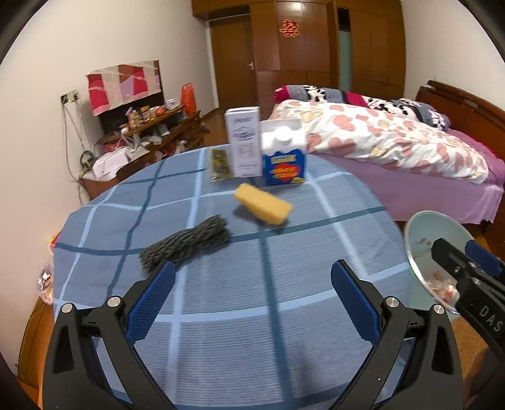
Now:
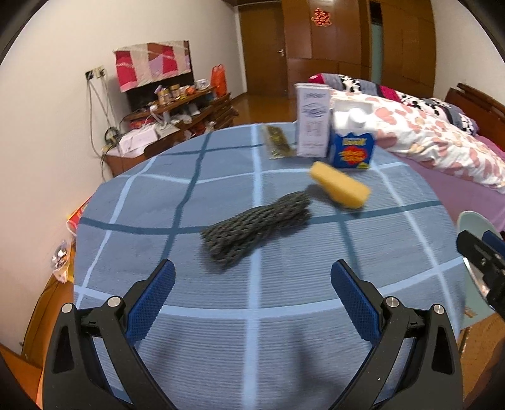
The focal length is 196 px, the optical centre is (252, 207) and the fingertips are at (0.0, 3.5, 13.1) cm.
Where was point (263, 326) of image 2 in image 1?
[184, 328]
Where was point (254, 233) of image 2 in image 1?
[177, 253]
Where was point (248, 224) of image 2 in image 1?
[171, 245]
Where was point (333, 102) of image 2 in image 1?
[262, 123]
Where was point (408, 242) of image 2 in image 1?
[333, 254]
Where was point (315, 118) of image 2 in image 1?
[245, 140]
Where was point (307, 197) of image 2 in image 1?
[222, 219]
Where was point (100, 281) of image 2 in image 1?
[72, 294]
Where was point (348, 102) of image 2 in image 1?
[275, 122]
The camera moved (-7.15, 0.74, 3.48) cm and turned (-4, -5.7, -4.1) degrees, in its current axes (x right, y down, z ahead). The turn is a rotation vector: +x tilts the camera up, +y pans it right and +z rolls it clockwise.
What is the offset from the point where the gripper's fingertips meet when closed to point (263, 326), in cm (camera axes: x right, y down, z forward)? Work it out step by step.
In image 1: (184, 328)
Lens distortion: too large to triangulate
Depth: about 14.3 cm
Right of the camera: about 0.9 cm
Down from the camera: about 10.1 cm
Offset = (right, down, depth) - fingertips = (0.9, 10.1, 14.3) - (0.0, 3.5, 13.1) = (0.9, 6.6, 1.2) cm
Between the fingers? no
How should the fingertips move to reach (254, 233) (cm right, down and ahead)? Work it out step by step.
In image 1: (177, 253)
Lens distortion: too large to triangulate
Depth: about 19.5 cm
Right of the camera = (x - centre x) * depth / focal length = (254 - 252) * 19.5 / 196 = 0.2 cm
Down from the camera = (y - centre y) * depth / focal length = (233 - 207) * 19.5 / 196 = 2.6 cm
Offset = (right, down, depth) - fingertips = (0.2, 2.6, 19.5) - (0.0, 3.5, 13.1) = (0.2, -0.9, 6.4) cm
Between the fingers? no
